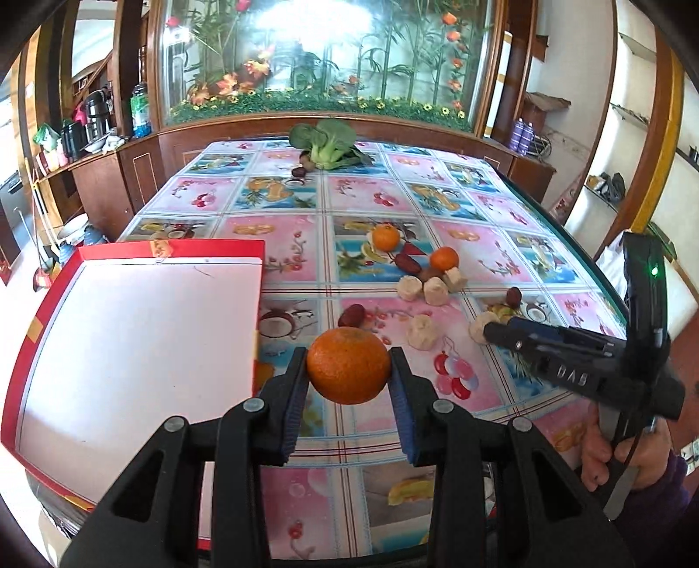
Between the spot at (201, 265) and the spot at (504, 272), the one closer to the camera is the spot at (201, 265).
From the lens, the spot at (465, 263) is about thirty centimetres away.
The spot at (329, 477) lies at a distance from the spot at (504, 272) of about thirty centimetres.
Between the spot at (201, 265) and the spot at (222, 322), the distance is eight centimetres.
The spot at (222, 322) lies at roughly twenty centimetres from the camera.
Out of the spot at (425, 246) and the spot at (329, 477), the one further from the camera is the spot at (425, 246).
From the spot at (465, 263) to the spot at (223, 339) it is twenty-eight centimetres.
